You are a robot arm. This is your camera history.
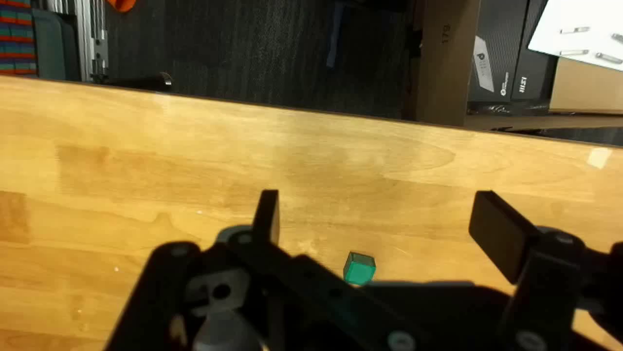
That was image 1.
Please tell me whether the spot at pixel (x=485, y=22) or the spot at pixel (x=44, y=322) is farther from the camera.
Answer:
the spot at pixel (x=485, y=22)
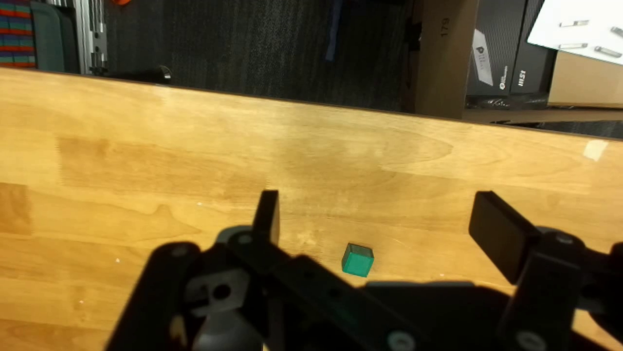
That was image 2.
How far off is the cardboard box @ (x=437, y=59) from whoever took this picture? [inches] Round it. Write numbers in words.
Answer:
thirty-four inches
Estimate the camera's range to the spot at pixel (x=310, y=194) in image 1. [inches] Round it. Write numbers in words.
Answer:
eighteen inches
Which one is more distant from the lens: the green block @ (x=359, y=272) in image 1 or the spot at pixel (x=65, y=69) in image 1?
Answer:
the spot at pixel (x=65, y=69) in image 1
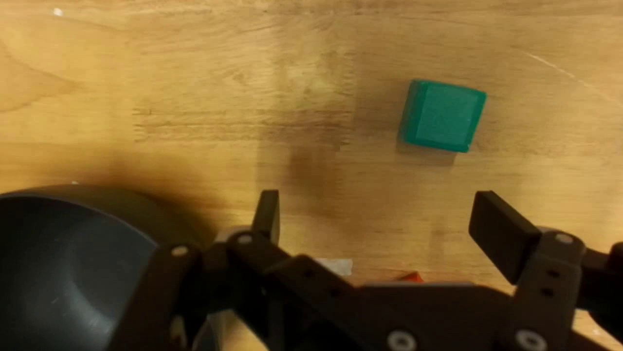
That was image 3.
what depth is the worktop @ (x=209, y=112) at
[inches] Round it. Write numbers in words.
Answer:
nine inches
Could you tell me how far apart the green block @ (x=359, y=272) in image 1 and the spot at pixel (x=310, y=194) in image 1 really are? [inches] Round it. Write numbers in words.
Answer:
five inches
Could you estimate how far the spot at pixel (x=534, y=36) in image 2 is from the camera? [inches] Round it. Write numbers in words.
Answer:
thirty-seven inches
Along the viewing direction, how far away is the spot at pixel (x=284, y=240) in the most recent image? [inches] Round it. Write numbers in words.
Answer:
ten inches
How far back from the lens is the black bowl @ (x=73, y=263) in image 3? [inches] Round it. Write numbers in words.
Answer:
ten inches
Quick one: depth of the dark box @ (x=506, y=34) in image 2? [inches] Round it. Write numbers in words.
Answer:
thirty-eight inches
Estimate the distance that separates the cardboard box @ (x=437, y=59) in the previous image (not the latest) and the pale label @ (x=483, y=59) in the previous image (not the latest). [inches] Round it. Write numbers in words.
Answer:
eight inches
